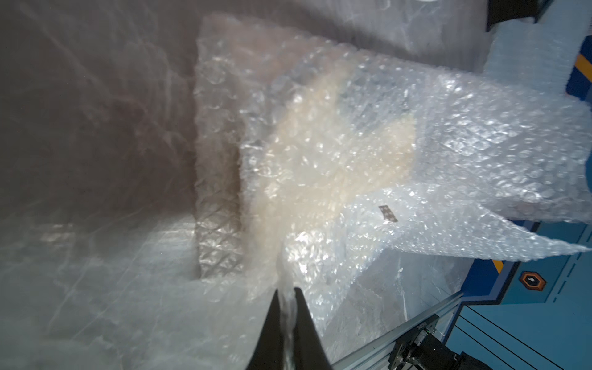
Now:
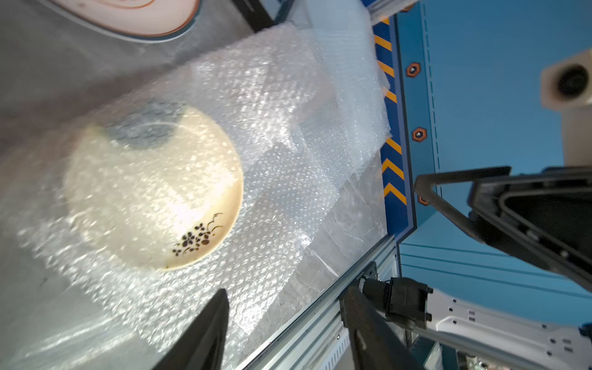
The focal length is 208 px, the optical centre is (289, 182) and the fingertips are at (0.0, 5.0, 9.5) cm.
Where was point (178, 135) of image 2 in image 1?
[380, 138]
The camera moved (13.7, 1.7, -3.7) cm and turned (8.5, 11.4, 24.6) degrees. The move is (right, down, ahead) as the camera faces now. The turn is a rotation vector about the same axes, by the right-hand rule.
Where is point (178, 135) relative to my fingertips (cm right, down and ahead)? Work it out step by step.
Match in image 1: (380, 138)
Lens distortion: small
With the camera's turn undone = (380, 138) rotated by (-8.5, -11.4, -24.6) degrees = (316, 148)
Disparity in x = 316 − 178 = 138 px
Pixels from centre = 316 − 289 = 27 px
Depth = (focal length × move right − pixels from centre × move ahead) ÷ disparity = (208 × 13.7 − 27 × (-3.7)) ÷ 138 = (2849.6 − (-99.9)) ÷ 138 = 2949.5 ÷ 138 = 21.4 cm
Right of the camera ≈ -11.4 cm
Down from the camera ≈ -4.5 cm
Offset = (right, down, depth) − fingertips = (-11.4, -4.5, 21.4) − (0.0, 5.0, 9.5) = (-11.4, -9.5, 11.9) cm
Between the fingers? no
